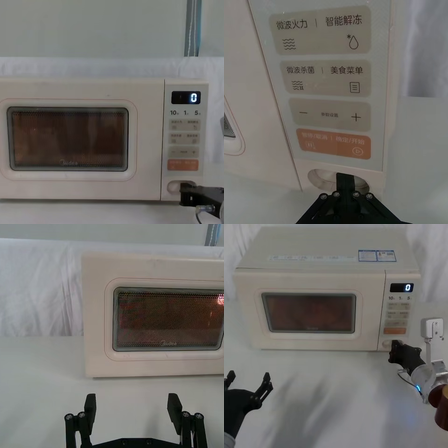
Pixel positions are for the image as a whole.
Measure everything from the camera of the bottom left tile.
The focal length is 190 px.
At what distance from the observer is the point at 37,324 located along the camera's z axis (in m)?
0.689

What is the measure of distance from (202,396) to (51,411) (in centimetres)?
28.3

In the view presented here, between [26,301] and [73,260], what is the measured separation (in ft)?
0.717

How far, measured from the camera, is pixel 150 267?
0.302 meters

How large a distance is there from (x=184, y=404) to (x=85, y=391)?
19.1 cm

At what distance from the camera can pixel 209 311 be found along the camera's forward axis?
0.345 meters

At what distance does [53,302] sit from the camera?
26.11 inches

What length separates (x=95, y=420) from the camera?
0.302m

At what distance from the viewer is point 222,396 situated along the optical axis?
34.8cm

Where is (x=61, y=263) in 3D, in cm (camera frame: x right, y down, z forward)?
(-16.7, -23.8, 61.7)

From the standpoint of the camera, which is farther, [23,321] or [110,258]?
[23,321]

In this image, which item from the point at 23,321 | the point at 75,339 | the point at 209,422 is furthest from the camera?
the point at 23,321

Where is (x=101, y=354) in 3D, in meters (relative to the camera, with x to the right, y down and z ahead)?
(-0.020, 0.037, 0.365)

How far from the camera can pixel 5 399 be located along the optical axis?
14.08 inches

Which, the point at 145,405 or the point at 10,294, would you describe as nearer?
the point at 145,405

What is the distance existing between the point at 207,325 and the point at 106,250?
1.370 feet

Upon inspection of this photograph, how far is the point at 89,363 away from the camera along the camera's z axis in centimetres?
37.0
